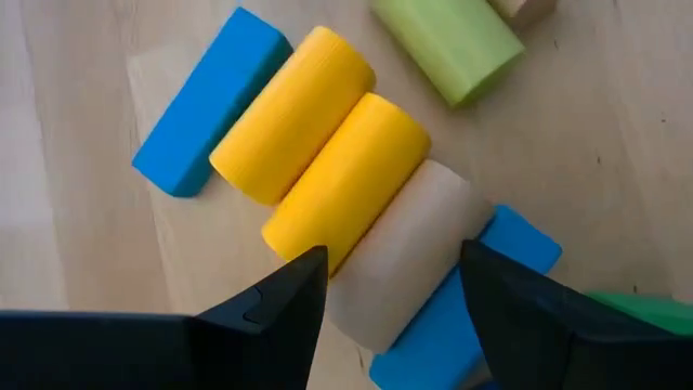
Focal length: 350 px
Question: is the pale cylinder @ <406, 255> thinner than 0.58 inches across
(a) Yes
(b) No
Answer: (b) No

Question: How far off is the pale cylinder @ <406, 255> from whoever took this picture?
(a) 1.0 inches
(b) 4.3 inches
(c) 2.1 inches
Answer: (b) 4.3 inches

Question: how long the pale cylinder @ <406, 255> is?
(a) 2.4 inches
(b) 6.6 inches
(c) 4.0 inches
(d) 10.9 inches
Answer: (a) 2.4 inches

